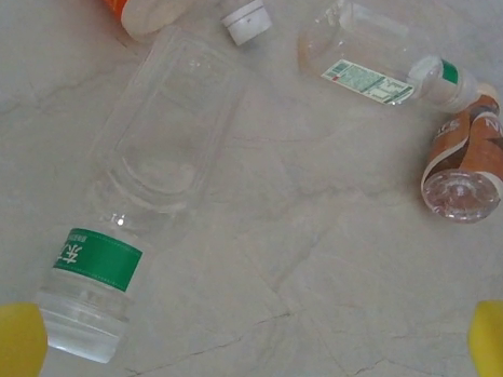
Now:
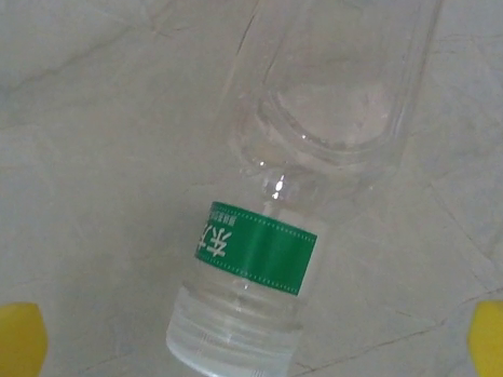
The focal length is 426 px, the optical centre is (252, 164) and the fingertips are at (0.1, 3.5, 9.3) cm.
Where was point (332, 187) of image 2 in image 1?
[156, 220]
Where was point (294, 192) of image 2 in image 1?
[129, 222]
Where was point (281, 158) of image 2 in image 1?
[122, 198]
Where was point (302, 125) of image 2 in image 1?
[137, 179]
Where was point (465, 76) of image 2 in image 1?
[264, 164]
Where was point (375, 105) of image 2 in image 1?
[185, 170]
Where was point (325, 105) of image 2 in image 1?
[153, 168]
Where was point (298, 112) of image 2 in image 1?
[135, 170]
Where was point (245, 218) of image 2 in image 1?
[93, 237]
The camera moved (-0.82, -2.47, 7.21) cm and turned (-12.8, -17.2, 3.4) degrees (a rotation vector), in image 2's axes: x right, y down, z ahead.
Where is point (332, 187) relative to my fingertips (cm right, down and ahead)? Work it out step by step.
Same point in image 1: (156, 220)
Lens distortion: small
With the camera's turn undone = (156, 220) rotated by (12.8, 17.2, -3.4) degrees = (287, 125)
Shift in y = 125 − 187 = -62 px
Pixels from centre = 125 − 164 = -39 px
Depth = (focal length × move down − pixels from centre × move ahead) / shift = (426 × (-2.47) − (-39) × 7.21) / (-62) = (-1052.22 − (-281.19)) / (-62) = -771.03 / (-62) = 12.4 cm
Right of the camera = (x − centre x) × depth / focal length = (332 − 252) × 12.4 / 426 = 2.3 cm
Down from the camera = (y − centre y) × depth / focal length = (187 − 164) × 12.4 / 426 = 0.7 cm
Offset = (right, down, depth) − fingertips = (2.3, 0.7, 12.4) − (0.1, 3.5, 9.3) = (2.2, -2.8, 3.1) cm
If I closed now, would that point be between the fingertips? no
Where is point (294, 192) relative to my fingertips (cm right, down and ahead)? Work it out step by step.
Same point in image 1: (129, 222)
Lens distortion: small
With the camera's turn undone = (129, 222) rotated by (12.8, 17.2, -3.4) degrees = (262, 128)
Shift in y = 128 − 192 = -64 px
Pixels from centre = 128 − 164 = -36 px
Depth = (focal length × move down − pixels from centre × move ahead) / shift = (426 × (-2.47) − (-36) × 7.21) / (-64) = (-1052.22 − (-259.56)) / (-64) = -792.66 / (-64) = 12.4 cm
Right of the camera = (x − centre x) × depth / focal length = (294 − 252) × 12.4 / 426 = 1.2 cm
Down from the camera = (y − centre y) × depth / focal length = (192 − 164) × 12.4 / 426 = 0.8 cm
Offset = (right, down, depth) − fingertips = (1.2, 0.8, 12.4) − (0.1, 3.5, 9.3) = (1.1, -2.7, 3.1) cm
If I closed now, would that point be between the fingertips? no
